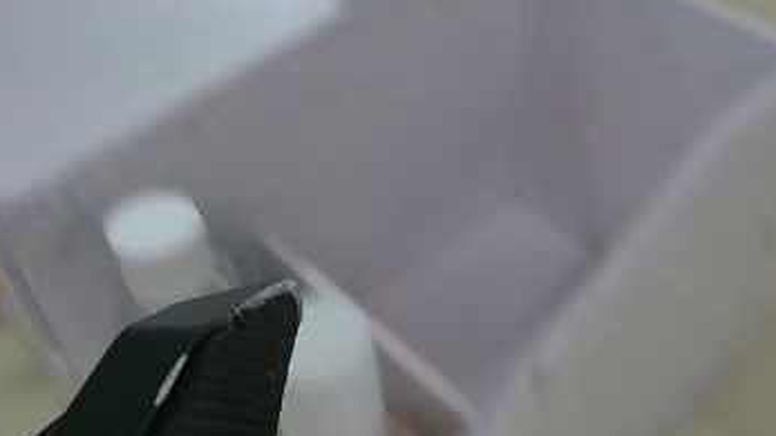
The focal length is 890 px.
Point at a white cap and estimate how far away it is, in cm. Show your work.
Position in the image: (153, 231)
Edges: (117, 262), (206, 232)
Size in pixels = √((206 - 117)² + (262 - 232)²) = 94 px
Real size ≈ 2.2 cm
Distance = focal length · real size / size in pixels = 890 · 2.2 / 94 = 20.8 cm
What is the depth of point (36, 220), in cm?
21.6
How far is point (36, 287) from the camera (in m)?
0.23
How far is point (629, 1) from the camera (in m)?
0.27
